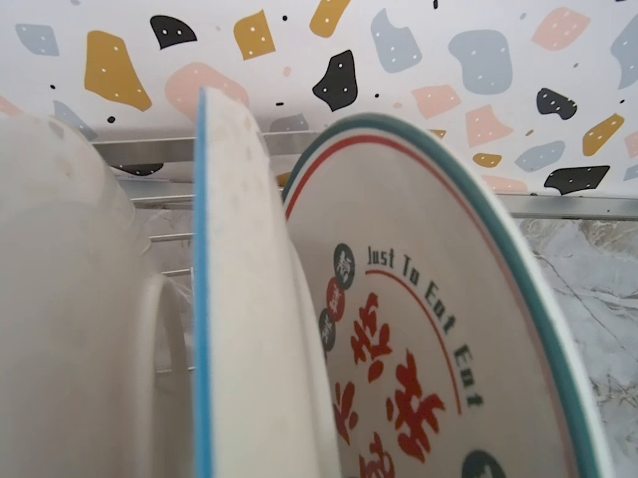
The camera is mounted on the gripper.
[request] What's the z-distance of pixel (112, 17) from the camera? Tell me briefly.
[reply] The depth is 249 mm.
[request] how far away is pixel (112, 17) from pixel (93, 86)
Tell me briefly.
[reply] My estimate is 52 mm.
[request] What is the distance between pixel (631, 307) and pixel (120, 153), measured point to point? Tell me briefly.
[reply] approx 428 mm
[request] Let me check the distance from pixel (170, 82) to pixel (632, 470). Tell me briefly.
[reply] That's roughly 393 mm.
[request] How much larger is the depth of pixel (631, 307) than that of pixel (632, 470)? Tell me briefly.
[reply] Pixel (631, 307) is farther by 69 mm.
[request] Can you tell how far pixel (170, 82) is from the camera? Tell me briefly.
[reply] About 286 mm from the camera.
